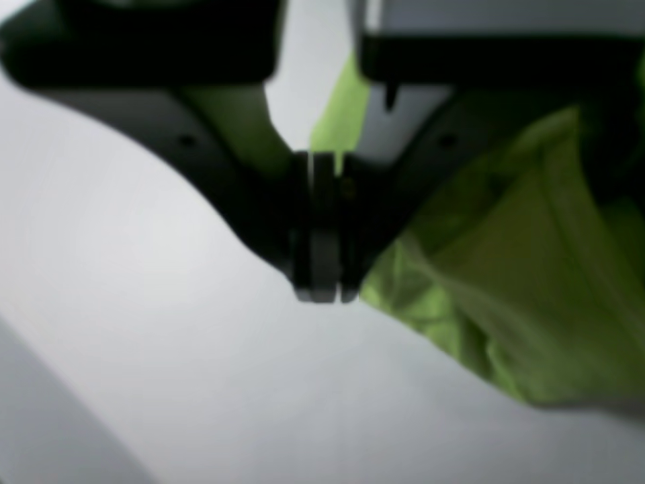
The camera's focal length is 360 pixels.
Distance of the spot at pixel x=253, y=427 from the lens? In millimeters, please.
Somewhere near 237 mm.
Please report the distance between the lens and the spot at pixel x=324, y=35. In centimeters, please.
The spot at pixel x=324, y=35 sits about 17.4 cm away.
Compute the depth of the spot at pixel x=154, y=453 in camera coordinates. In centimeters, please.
The depth is 25.9 cm.
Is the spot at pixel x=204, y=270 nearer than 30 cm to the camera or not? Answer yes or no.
yes
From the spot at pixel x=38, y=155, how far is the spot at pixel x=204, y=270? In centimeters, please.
About 12.6 cm apart.
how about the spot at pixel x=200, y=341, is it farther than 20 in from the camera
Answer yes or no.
no
